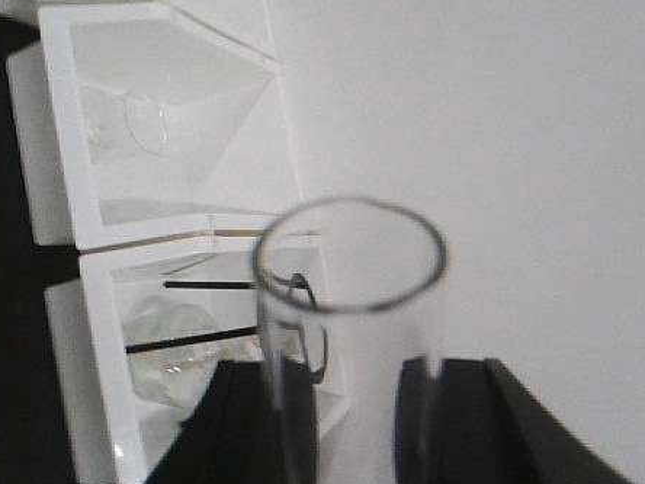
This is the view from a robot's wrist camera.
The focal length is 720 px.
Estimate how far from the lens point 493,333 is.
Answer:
59 centimeters
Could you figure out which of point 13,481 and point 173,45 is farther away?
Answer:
point 173,45
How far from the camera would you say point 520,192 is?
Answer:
58 centimeters
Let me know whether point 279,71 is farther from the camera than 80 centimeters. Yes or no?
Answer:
no
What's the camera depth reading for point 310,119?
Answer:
64 centimeters
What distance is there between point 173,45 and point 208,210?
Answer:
16 centimeters
